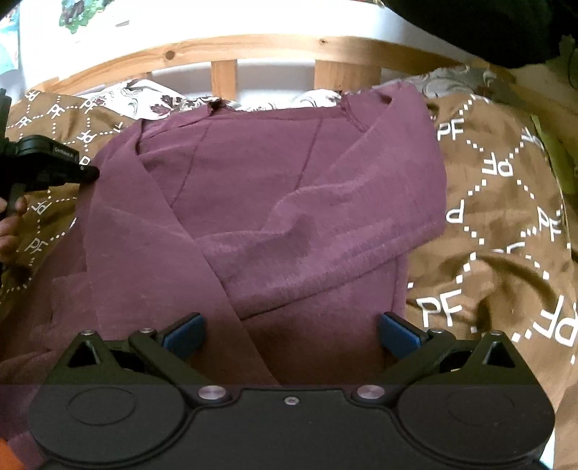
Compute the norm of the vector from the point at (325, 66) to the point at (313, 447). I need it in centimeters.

49.8 cm

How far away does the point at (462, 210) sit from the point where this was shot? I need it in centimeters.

19.3 cm

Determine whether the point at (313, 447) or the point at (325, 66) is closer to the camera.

the point at (313, 447)

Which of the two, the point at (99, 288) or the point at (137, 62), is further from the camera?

the point at (137, 62)

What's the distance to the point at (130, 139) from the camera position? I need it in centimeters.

29.6 cm

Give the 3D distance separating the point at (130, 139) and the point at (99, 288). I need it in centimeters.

22.6 cm

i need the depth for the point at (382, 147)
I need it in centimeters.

23.9 cm

